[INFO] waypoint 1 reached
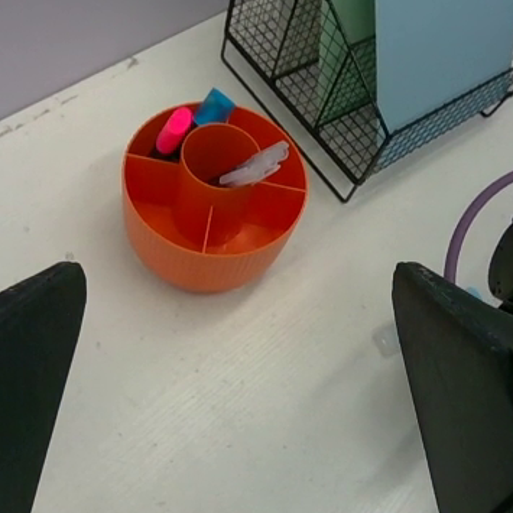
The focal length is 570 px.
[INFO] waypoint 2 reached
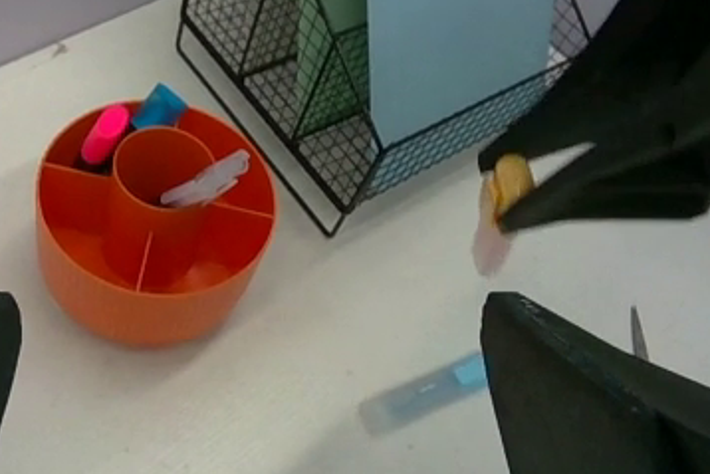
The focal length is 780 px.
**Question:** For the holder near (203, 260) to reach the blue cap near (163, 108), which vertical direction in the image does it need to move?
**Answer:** up

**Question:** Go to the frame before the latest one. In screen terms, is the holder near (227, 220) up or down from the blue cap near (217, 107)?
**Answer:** down

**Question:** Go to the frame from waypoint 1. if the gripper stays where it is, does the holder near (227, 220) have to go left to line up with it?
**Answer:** no

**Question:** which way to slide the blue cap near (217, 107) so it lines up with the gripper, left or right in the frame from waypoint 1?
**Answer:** right

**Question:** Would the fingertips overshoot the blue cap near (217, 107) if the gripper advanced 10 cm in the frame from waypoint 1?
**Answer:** no

